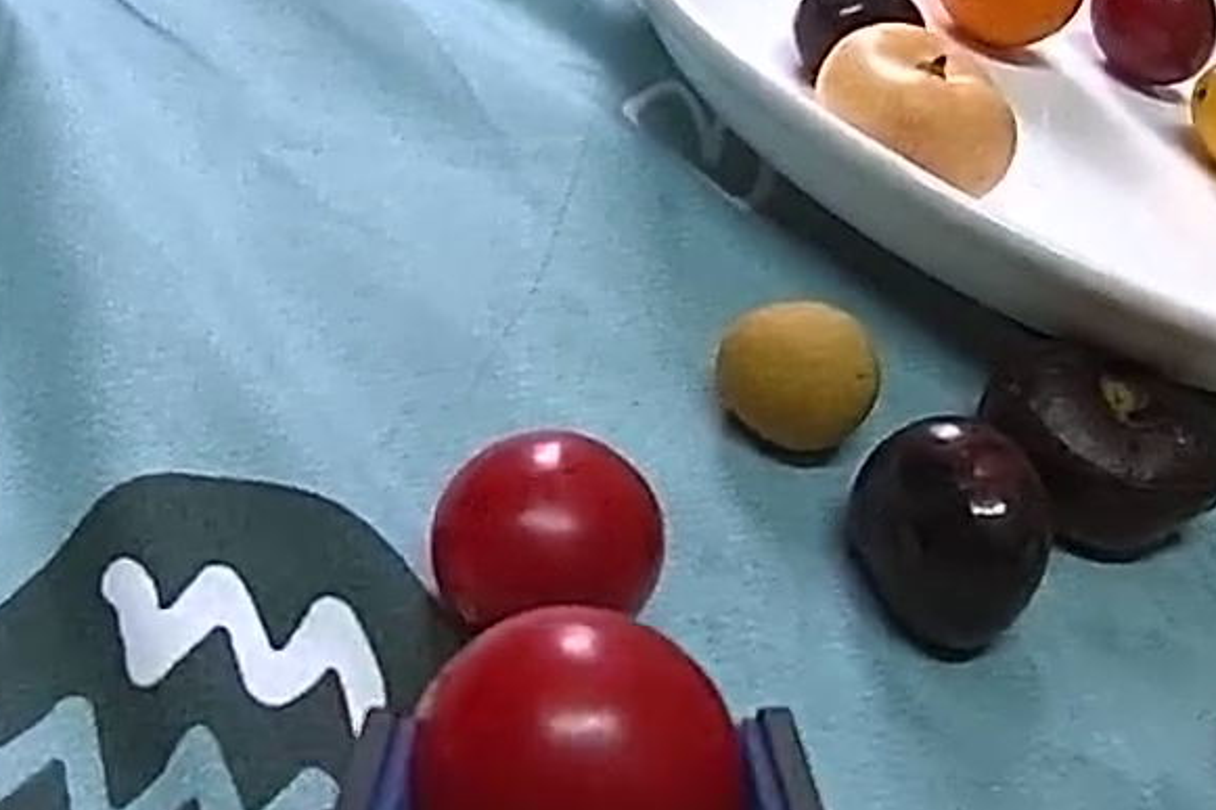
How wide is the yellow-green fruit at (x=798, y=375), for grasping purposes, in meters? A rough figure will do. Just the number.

0.03

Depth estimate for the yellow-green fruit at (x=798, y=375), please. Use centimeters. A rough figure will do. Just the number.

21

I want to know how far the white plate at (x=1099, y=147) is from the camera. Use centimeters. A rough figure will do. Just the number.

32

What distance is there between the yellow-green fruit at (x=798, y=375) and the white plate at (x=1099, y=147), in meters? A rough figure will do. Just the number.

0.17

